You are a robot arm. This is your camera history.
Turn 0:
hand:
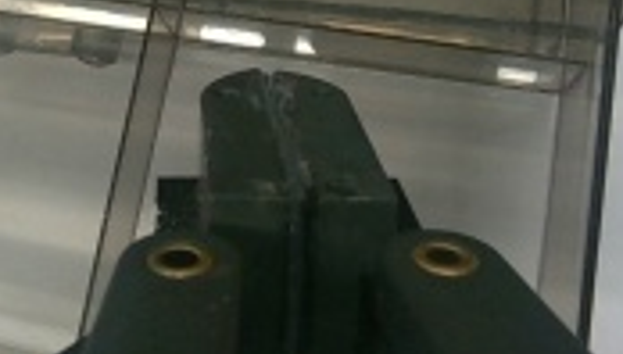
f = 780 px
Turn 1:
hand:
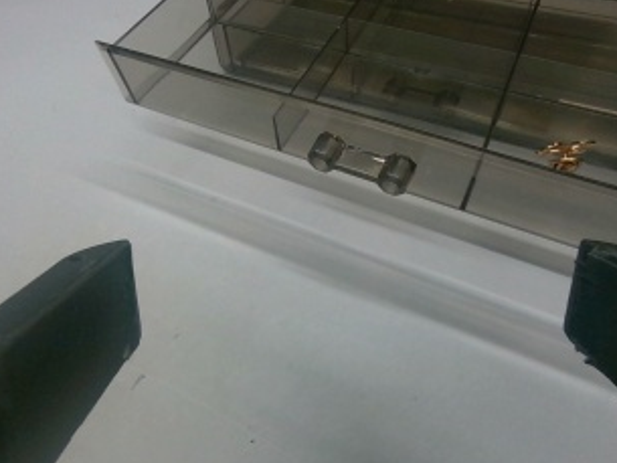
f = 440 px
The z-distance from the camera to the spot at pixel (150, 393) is 14.6 centimeters.
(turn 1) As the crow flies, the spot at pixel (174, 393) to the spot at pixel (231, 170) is 10.3 centimeters.
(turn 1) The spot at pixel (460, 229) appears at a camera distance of 18.1 centimeters.
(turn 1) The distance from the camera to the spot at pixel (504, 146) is 20.6 centimeters.
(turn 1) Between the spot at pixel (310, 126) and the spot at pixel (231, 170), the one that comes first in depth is the spot at pixel (310, 126).
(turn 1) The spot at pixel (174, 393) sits 14.6 centimeters from the camera.
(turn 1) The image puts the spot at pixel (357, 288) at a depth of 16.7 centimeters.
